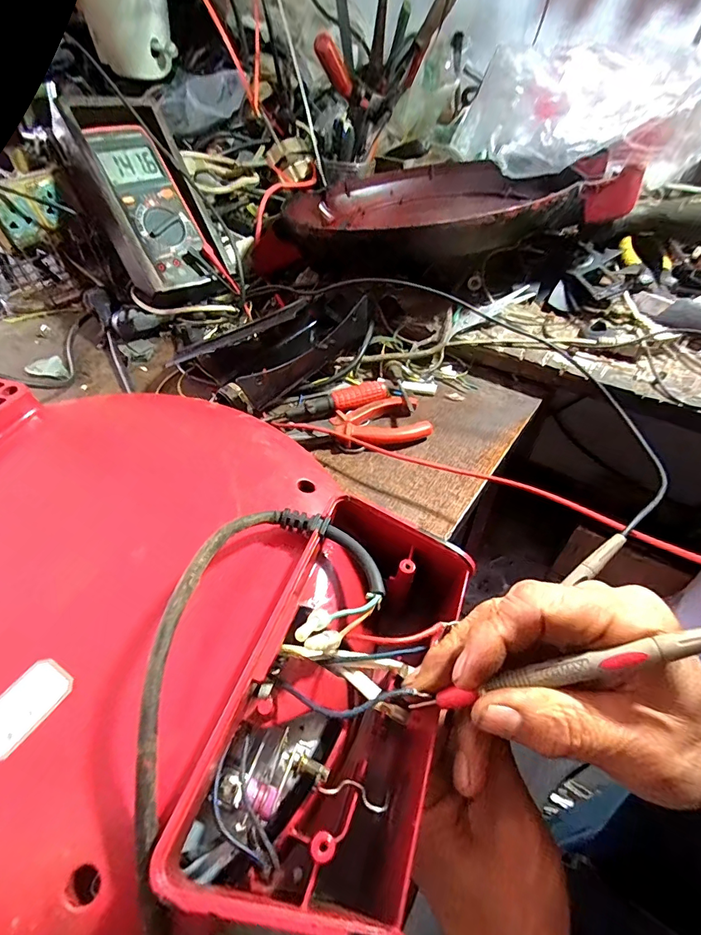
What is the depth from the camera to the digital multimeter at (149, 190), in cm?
49.3
